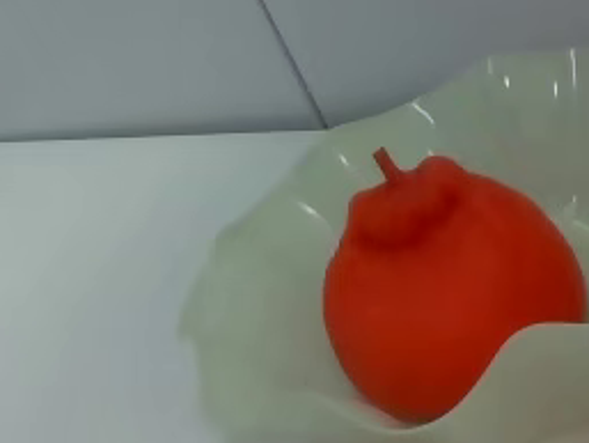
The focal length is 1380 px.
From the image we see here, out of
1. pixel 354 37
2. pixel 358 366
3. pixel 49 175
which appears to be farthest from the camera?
pixel 49 175

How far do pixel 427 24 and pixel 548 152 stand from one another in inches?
5.44

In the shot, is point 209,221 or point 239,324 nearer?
point 239,324

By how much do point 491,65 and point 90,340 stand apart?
0.23 meters

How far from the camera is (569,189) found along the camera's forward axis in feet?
1.77

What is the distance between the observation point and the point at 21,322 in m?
0.70

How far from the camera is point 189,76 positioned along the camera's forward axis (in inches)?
31.84

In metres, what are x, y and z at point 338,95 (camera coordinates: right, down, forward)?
(0.023, -0.067, 0.737)

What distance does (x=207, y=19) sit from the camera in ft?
2.50

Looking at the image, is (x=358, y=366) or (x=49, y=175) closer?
(x=358, y=366)

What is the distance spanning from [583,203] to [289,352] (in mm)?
129

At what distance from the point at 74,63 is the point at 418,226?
46.2 cm

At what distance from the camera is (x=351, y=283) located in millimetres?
470

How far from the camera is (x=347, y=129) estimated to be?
0.57 meters

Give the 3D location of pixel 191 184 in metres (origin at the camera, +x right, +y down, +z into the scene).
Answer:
(-0.057, -0.020, 0.757)

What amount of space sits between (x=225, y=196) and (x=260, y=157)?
0.04m

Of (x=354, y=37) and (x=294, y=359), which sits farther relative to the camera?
(x=354, y=37)

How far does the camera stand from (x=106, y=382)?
60.9 centimetres

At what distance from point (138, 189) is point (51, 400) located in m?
0.20

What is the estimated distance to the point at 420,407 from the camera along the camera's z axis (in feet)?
1.51

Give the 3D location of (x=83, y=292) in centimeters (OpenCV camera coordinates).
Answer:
(-10.7, 3.6, 70.4)

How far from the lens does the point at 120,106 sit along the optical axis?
875mm

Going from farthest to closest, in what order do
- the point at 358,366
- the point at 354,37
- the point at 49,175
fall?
the point at 49,175 → the point at 354,37 → the point at 358,366
